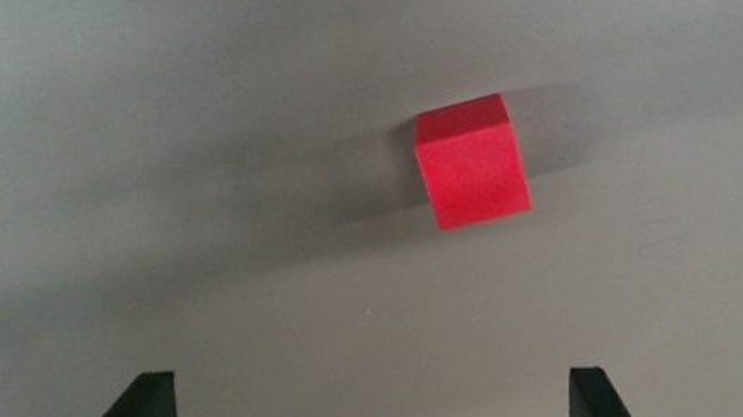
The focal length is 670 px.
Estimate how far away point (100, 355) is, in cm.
31.2
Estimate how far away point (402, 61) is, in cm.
26.2
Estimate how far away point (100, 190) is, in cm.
28.2
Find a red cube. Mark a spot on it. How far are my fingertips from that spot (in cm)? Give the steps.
Where the fingertips would meet: pixel (373, 380), depth ≈ 16.4 cm
Red cube: pixel (473, 161), depth ≈ 24.0 cm
Ahead = object depth - fingertip depth = 24.0 - 16.4 = 7.6 cm
Right of the fingertips ≈ 3.1 cm
Down from the fingertips ≈ -5.1 cm
Total distance = sqrt(ahead^2 + right^2 + down^2) = sqrt(7.6^2 + 3.1^2 + (-5.1)^2) = 9.7 cm
